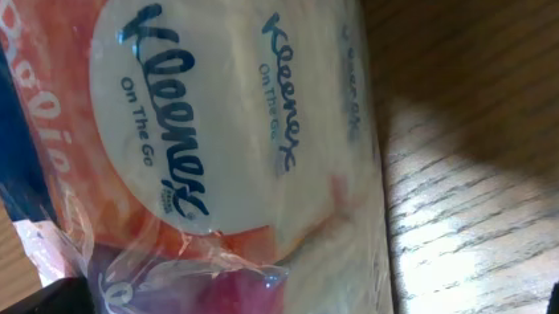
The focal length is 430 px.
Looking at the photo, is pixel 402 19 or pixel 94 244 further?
pixel 402 19

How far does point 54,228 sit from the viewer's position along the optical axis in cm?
8.4

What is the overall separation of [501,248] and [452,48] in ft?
0.188

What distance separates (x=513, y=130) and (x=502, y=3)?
1.24 inches

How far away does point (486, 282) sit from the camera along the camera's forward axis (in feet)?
0.392

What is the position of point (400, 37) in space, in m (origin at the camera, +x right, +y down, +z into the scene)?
(0.031, -0.030, 0.107)

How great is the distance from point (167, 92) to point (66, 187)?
29 millimetres

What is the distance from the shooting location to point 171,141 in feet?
0.219

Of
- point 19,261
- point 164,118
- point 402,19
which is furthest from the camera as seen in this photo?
point 19,261

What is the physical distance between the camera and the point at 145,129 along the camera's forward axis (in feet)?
0.222

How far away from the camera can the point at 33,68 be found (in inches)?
2.80

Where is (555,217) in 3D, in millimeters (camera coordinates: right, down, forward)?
(74, 16, 108)

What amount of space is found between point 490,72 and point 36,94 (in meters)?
0.097

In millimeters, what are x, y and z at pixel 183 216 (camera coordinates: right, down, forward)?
(-15, 10, 71)

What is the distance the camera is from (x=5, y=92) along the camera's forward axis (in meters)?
0.076

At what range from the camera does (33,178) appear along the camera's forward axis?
3.19 inches

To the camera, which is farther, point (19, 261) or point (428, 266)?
point (19, 261)

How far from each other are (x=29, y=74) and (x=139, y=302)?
0.042m

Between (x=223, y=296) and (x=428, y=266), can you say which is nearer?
(x=223, y=296)

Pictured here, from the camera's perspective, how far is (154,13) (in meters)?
0.061

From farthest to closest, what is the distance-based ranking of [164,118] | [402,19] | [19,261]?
1. [19,261]
2. [402,19]
3. [164,118]

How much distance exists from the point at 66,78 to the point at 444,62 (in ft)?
0.273

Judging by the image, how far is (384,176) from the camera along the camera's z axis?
0.120 metres
